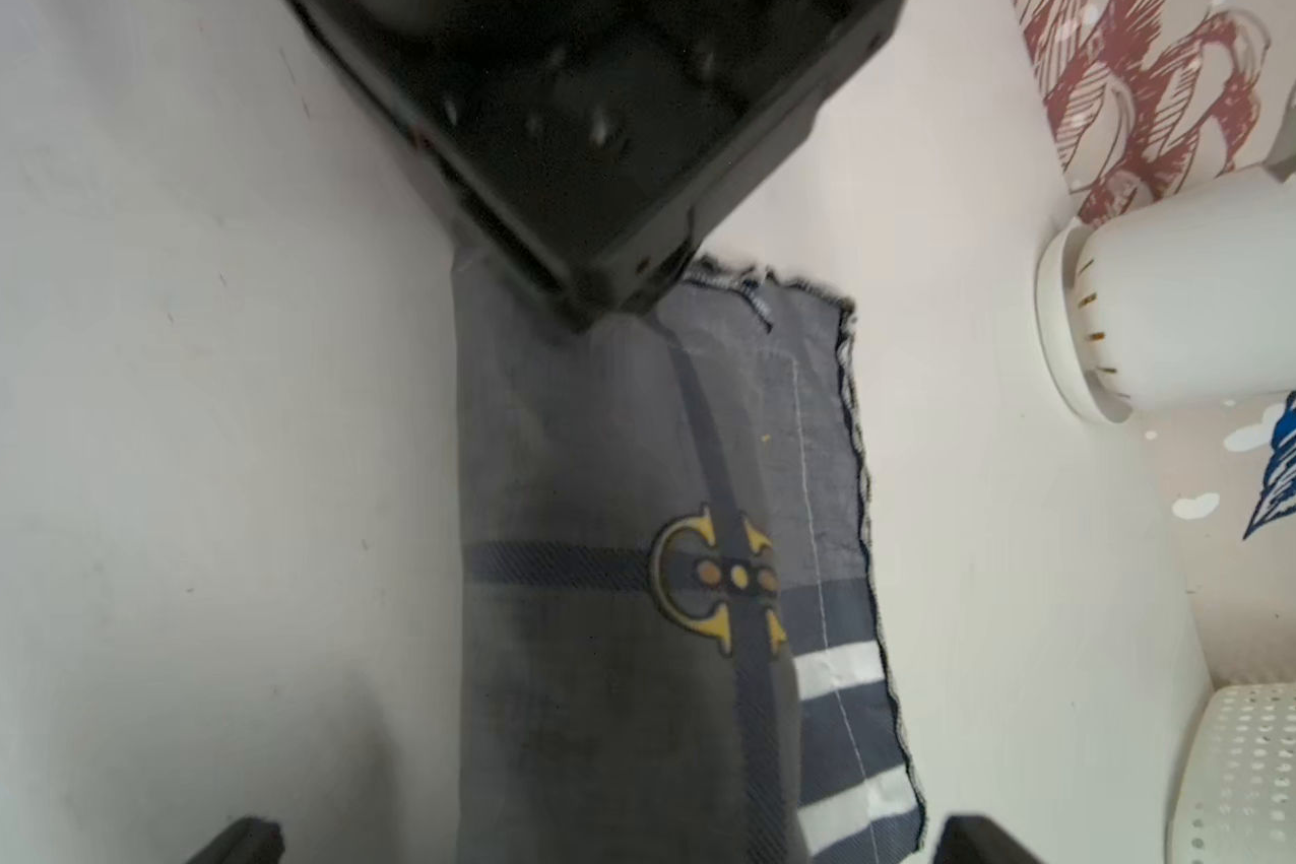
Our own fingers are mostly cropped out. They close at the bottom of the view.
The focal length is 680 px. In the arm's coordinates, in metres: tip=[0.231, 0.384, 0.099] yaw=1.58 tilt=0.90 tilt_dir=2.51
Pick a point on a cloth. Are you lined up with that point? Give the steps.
Cloth: at (598, 810)
Going straight down, the gripper lands at: (395, 760)
Gap right in the picture ≈ 0.015 m
Gap up in the picture ≈ -0.001 m
Picture right, in the arm's axes = (cos(yaw), sin(yaw)) = (cos(1.58), sin(1.58)) = (-0.009, 1.000)
Picture up, in the arm's axes = (-sin(yaw), cos(yaw)) = (-1.000, -0.009)
Move = gap right · picture right + gap up · picture up = 0.015 · (-0.009, 1.000) + (-0.001) · (-1.000, -0.009) = (0.001, 0.015) m
New position = tip + move = (0.231, 0.384) + (0.001, 0.015) = (0.232, 0.399) m
Distance to move = √(0.001² + 0.015²) = 0.015 m
Lined up (within 0.02 m)? 0.015 < 0.02, so yes
